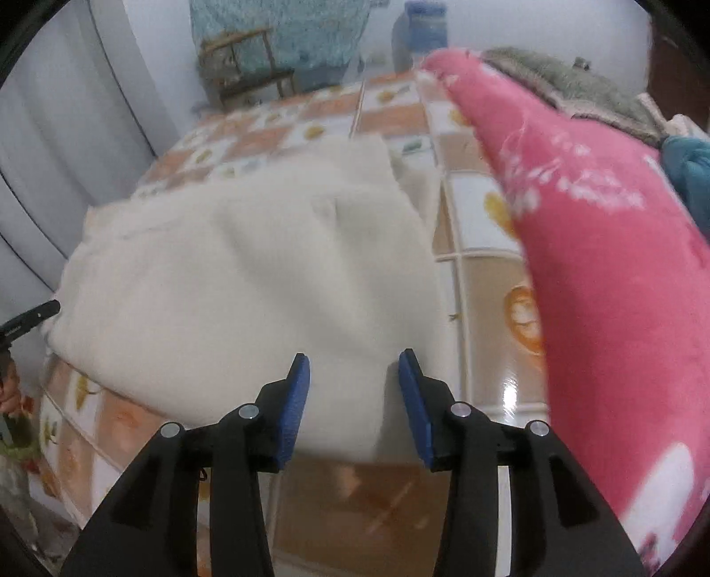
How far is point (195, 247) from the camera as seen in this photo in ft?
0.581

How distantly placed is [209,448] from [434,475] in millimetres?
101

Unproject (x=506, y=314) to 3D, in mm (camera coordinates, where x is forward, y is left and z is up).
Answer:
(140, -90, -12)

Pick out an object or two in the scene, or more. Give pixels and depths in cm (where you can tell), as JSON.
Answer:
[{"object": "pink patterned blanket", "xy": [599, 266]}, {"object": "chequered sheet", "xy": [483, 248], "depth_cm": 16.8}]

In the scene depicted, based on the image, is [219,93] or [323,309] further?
[219,93]

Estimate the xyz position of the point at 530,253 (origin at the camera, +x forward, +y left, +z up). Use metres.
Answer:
(0.167, -0.131, 0.030)

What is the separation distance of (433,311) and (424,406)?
6.1 centimetres

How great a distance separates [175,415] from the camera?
5.16 inches

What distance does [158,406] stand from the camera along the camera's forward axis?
0.134 m

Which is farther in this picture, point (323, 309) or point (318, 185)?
point (318, 185)

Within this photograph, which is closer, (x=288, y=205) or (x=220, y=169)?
(x=288, y=205)

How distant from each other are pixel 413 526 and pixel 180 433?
11.2 cm

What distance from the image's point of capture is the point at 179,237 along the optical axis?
0.604ft

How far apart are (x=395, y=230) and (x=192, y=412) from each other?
6.45 inches

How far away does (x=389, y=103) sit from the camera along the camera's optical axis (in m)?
0.345

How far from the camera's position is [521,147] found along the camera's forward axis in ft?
0.690

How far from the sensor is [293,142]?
1.095ft

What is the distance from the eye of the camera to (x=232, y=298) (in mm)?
160
